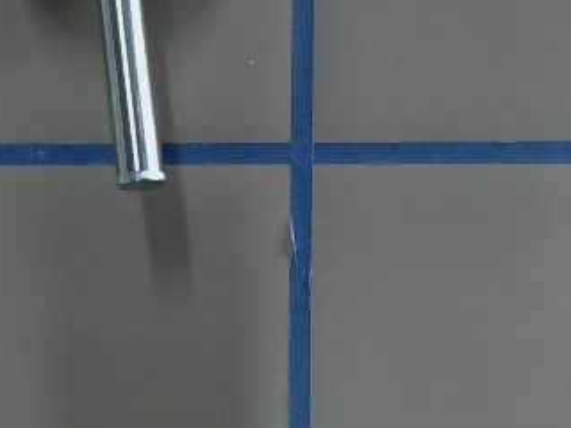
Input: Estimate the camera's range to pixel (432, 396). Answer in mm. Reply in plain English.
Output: The camera is separated from pixel (432, 396) by 361 millimeters.
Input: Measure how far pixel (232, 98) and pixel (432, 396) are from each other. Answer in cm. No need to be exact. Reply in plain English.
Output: The real-world distance between pixel (232, 98) and pixel (432, 396) is approximately 16 centimeters.
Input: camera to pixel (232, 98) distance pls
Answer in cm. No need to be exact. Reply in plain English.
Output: From the lens, pixel (232, 98) is about 37 centimeters away.
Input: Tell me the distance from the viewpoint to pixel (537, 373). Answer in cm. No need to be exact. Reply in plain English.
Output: The depth of pixel (537, 373) is 36 centimeters.
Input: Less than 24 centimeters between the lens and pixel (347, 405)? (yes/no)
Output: No
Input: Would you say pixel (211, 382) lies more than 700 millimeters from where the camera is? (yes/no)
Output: No
